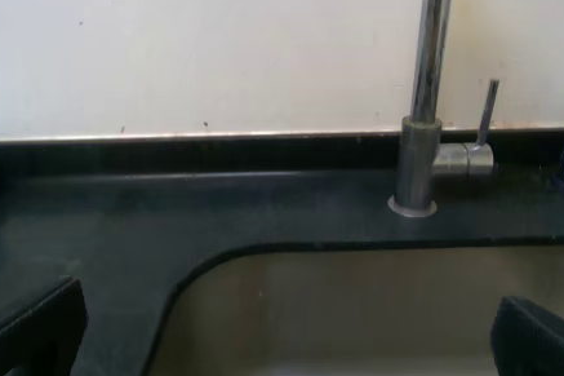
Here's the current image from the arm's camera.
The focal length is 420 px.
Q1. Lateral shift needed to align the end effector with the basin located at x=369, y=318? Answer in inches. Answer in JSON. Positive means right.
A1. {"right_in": 2.5}

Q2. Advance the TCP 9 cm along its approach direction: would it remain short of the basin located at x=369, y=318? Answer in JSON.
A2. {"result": true}

